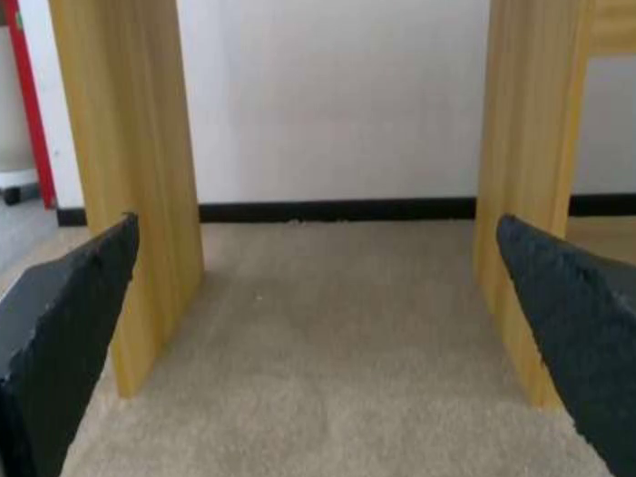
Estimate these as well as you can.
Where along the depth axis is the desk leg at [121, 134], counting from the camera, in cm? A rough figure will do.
68 centimeters
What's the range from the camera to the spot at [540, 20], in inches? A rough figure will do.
25 inches
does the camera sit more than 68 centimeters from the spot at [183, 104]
yes
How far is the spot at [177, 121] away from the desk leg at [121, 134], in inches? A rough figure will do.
9 inches
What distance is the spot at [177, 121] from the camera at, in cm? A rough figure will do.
90 centimeters
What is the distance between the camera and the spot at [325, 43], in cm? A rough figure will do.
114 centimeters
